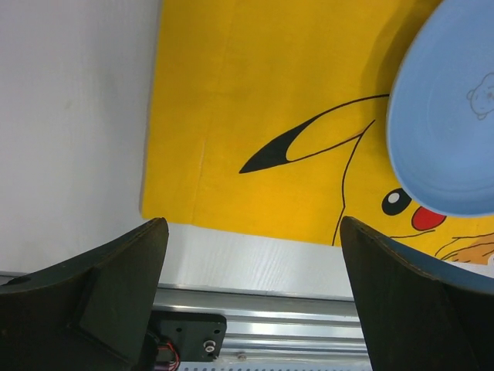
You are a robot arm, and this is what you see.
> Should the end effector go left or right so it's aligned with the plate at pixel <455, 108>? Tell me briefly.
With the gripper as reference, the plate at pixel <455, 108> sits to the right.
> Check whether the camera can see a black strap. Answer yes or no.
no
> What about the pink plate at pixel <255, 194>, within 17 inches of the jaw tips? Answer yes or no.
I can't spot any pink plate.
